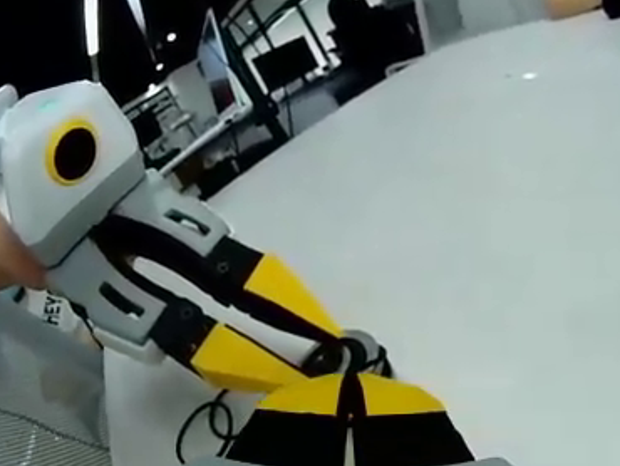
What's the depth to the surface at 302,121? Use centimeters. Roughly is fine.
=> Approximately 209 cm
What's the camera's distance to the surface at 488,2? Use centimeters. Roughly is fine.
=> Approximately 174 cm
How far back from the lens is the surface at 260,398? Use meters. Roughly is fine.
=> Approximately 0.17 m
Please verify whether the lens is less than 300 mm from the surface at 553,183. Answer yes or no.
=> Yes
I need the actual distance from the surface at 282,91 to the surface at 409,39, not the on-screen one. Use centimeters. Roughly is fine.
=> Approximately 102 cm
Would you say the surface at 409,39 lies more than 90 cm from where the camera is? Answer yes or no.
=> Yes
